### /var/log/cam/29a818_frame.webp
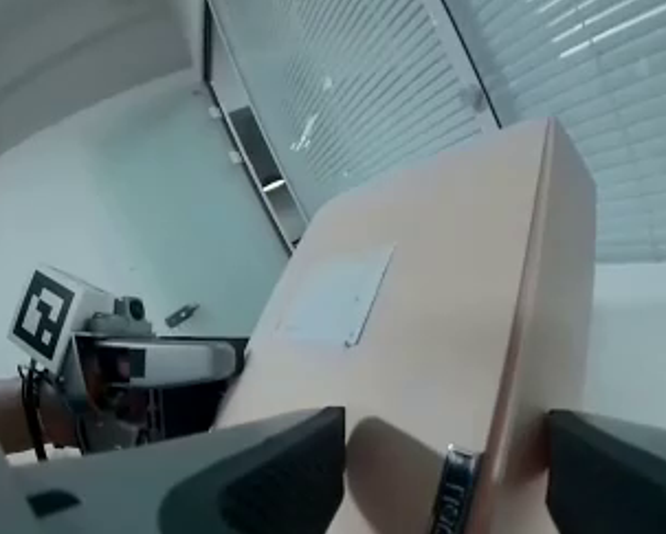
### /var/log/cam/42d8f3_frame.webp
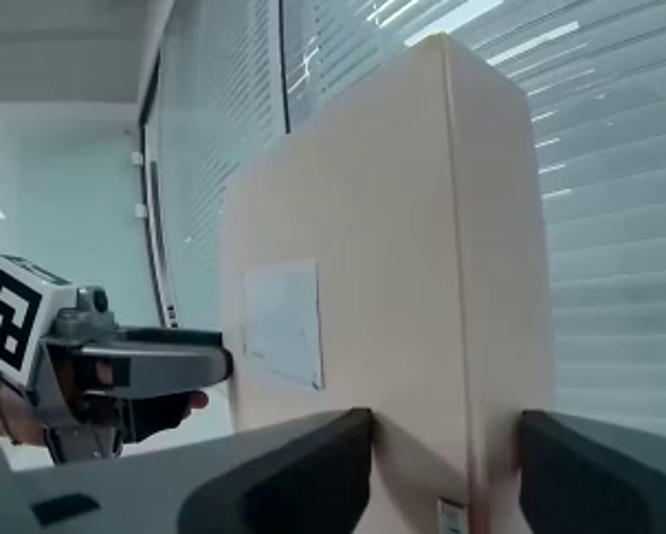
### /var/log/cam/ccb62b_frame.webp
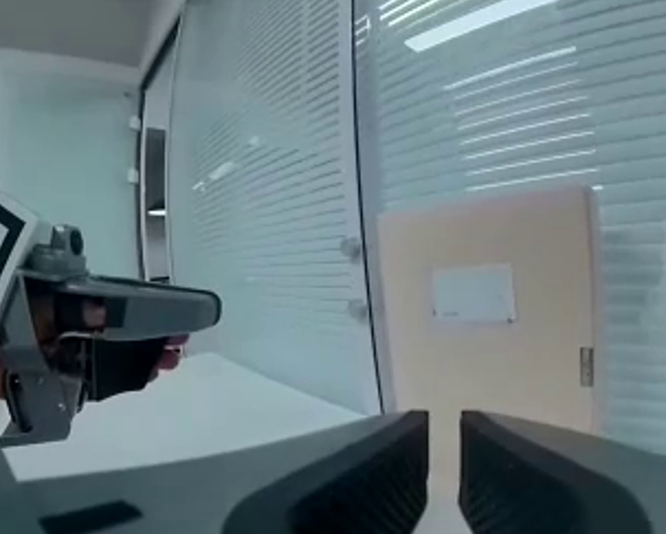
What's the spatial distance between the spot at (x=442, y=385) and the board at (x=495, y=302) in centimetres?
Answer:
12 centimeters
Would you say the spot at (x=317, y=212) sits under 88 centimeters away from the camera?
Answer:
yes
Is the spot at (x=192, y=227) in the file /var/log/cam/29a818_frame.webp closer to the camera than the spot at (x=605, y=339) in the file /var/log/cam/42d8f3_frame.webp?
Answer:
no
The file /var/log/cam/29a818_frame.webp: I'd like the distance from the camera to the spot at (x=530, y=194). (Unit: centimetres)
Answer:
9 centimeters
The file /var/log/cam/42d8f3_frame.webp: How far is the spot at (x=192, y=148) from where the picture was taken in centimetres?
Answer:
95 centimeters
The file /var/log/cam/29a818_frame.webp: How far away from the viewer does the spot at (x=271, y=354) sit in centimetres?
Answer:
16 centimeters
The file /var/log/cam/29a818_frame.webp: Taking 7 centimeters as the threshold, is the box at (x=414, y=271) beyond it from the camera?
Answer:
yes
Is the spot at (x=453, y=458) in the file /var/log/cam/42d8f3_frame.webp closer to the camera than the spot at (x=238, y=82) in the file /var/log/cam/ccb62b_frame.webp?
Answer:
yes
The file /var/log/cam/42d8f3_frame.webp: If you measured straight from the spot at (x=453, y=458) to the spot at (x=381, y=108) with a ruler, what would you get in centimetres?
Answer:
11 centimeters
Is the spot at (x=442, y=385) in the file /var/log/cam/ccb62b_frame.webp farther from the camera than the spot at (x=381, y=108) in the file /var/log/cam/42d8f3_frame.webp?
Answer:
yes
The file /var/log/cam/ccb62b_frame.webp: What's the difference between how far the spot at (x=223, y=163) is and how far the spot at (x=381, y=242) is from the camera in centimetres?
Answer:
55 centimeters
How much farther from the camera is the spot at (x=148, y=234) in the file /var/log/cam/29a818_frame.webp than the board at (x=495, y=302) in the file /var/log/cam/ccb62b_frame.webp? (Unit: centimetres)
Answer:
189 centimeters
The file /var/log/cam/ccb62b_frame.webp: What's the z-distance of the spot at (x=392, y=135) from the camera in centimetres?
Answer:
47 centimeters
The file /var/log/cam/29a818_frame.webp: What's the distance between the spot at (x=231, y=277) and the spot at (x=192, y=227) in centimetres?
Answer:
42 centimeters
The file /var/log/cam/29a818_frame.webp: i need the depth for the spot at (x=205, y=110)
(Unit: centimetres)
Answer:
225 centimeters
